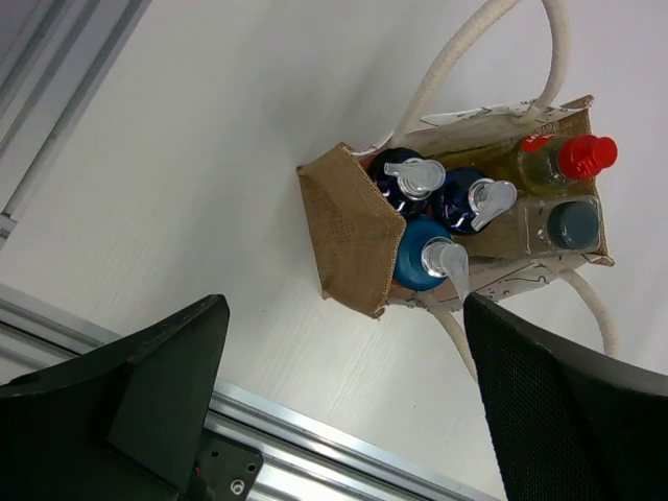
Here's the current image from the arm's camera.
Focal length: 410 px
fingertip plane to the blue-capped bottle at pixel (472, 198) (inches) = 5
depth of the dark round cap at pixel (574, 224) (inches) = 11
TCP to the canvas bag at pixel (356, 229) along tool axis (inches) = 6
the red cap at pixel (588, 153) lateral side relative to the gripper = right
remaining stroke from the gripper tips to the red cap at pixel (588, 153) (inches) = 5
